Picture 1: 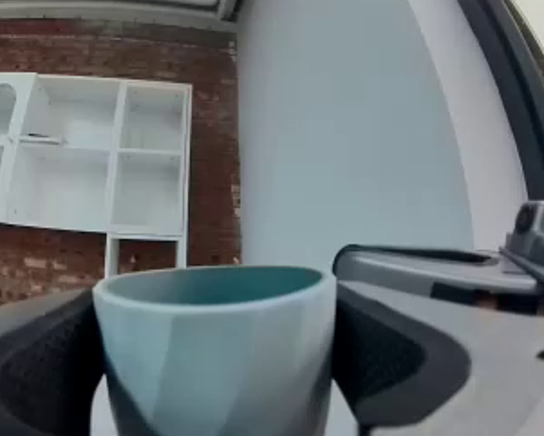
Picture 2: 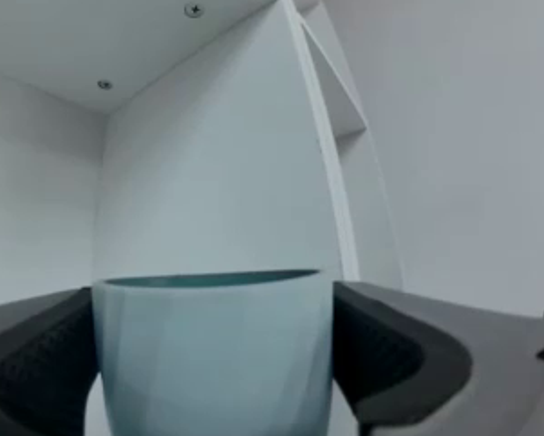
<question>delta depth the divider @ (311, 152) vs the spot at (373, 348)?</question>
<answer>I'd say 5.9 cm.</answer>
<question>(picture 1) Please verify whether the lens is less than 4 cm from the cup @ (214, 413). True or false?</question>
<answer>false</answer>
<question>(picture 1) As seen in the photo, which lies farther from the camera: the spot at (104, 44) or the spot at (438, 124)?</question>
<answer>The spot at (104, 44) is further.</answer>
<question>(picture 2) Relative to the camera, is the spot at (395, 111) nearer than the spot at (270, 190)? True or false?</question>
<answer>false</answer>
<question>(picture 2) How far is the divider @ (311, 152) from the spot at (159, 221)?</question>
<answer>It's about 12.5 cm.</answer>
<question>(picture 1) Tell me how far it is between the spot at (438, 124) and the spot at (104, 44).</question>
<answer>~166.2 cm</answer>
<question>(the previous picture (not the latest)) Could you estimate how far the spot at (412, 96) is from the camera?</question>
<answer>I'd estimate 44.3 cm.</answer>
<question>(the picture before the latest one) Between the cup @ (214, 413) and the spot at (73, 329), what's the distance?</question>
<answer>~4.4 cm</answer>
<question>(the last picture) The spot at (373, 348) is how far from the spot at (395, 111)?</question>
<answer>Looks like 77.0 cm.</answer>
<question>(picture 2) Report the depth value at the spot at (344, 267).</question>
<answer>The depth is 13.3 cm.</answer>
